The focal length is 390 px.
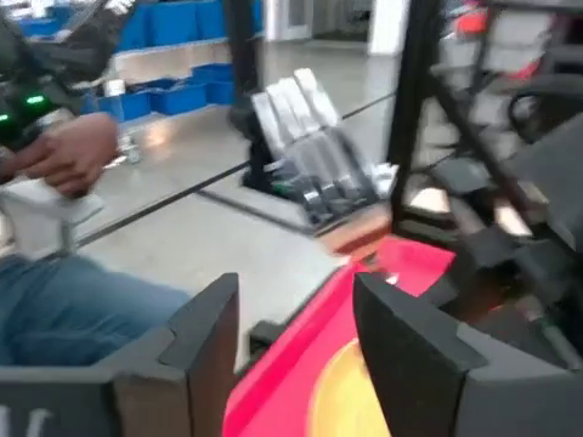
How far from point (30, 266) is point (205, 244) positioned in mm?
1259

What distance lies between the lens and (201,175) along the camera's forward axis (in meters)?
2.79

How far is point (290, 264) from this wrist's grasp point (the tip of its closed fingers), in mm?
1786

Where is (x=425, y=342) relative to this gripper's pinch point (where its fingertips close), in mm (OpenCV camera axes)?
(22, 2, -40)

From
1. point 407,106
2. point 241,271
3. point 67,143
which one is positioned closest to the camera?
point 67,143

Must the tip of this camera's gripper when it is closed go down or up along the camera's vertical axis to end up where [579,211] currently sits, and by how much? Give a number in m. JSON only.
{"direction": "up", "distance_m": 0.021}

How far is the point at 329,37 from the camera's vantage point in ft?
16.76

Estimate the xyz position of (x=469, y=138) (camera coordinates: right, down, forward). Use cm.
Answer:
(20.2, -9.1, 46.6)

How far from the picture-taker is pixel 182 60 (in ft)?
10.01

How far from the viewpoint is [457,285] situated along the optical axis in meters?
0.20

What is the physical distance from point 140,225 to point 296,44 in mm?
3918

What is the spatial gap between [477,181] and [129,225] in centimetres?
223.5

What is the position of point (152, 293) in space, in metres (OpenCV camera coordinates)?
(-0.273, 0.146, 0.744)

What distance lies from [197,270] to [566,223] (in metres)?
1.80

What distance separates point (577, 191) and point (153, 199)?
253.2cm

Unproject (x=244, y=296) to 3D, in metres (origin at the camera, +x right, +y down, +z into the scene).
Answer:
(-0.206, 0.338, 1.677)

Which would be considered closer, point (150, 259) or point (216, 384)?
point (216, 384)

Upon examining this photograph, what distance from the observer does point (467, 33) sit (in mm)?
2088

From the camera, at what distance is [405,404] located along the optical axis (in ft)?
0.26

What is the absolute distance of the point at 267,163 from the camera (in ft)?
2.19

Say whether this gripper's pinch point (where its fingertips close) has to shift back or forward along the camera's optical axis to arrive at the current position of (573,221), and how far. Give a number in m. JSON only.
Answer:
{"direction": "forward", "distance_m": 0.030}

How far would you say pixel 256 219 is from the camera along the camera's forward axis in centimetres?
225.4

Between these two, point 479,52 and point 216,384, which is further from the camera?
point 479,52

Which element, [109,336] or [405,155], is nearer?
[405,155]

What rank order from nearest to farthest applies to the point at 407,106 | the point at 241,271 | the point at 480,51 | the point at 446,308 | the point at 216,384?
1. the point at 216,384
2. the point at 446,308
3. the point at 407,106
4. the point at 241,271
5. the point at 480,51

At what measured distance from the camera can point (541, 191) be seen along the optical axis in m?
0.15

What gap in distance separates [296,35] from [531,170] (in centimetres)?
542.7
